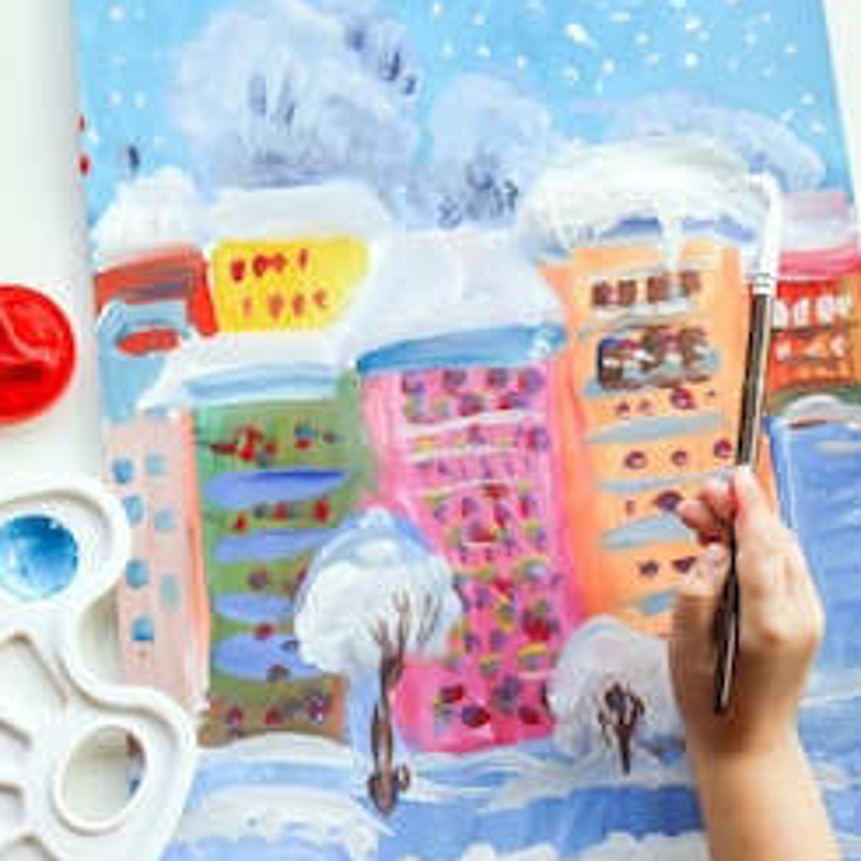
What is the longest measurement of the paintbrush? No need to be exact.
18cm.
Estimate depth: the paintbrush. No need to be exact.
86cm.
